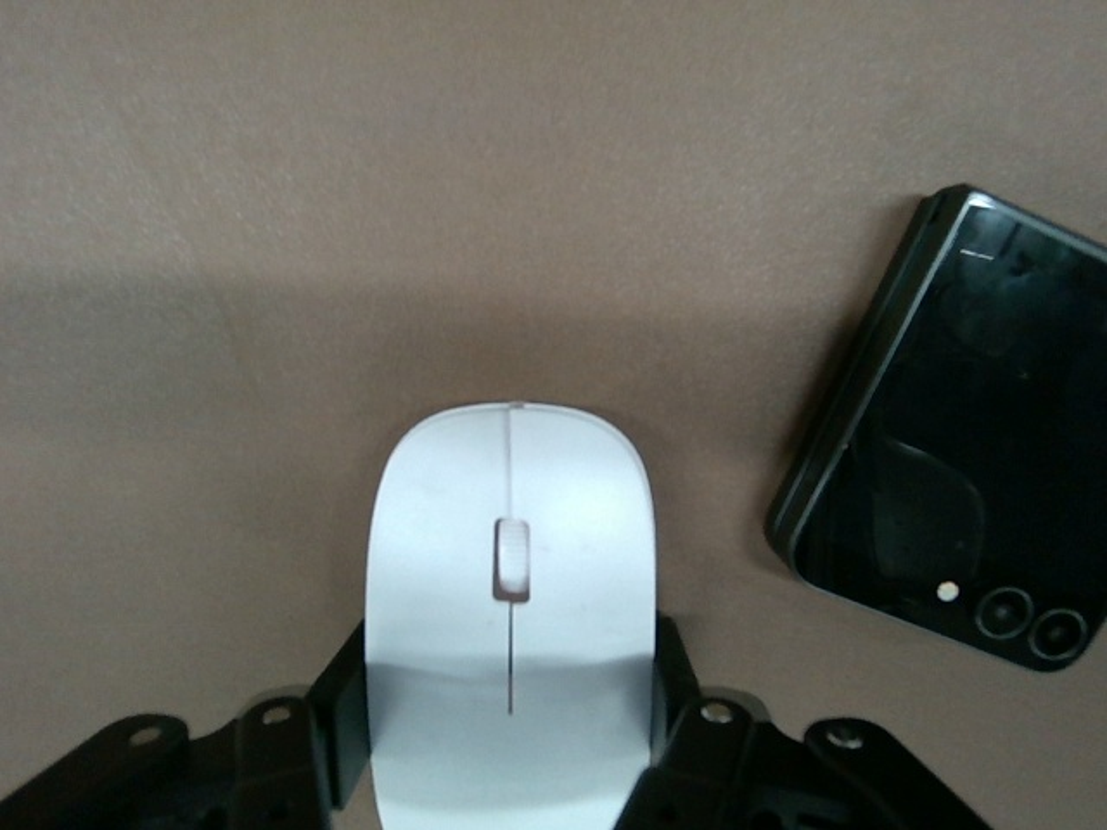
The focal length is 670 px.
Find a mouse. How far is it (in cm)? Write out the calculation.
Position in the image: (512, 566)
Endpoints: (365, 616), (654, 616)
Size in pixels = 654 - 365 = 289 px
Real size: about 5.6 cm
Distance = focal length * real size / size in pixels = 670 * 5.6 / 289 = 13.0 cm
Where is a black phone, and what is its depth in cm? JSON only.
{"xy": [940, 502], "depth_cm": 13.2}
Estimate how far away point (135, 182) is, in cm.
13.0
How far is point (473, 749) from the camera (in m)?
0.131
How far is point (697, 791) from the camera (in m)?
0.089
